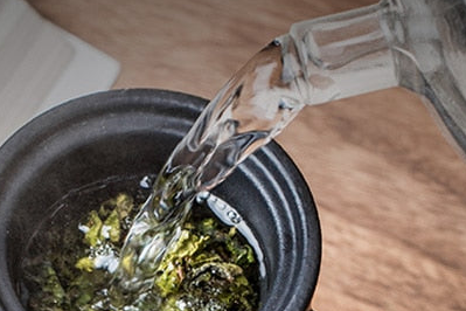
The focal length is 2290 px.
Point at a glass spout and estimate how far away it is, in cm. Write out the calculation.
Pixel: (342, 54)
Edge pixels: (285, 71), (395, 39)
Apparent size = √((395 − 285)² + (71 − 39)²) = 115 px
True size ≈ 2.7 cm
Distance = focal length × true size ÷ apparent size = 2290 × 2.7 ÷ 115 = 53.8 cm
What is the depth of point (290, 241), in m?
0.557
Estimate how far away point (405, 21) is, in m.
0.533
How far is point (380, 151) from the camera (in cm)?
69.5
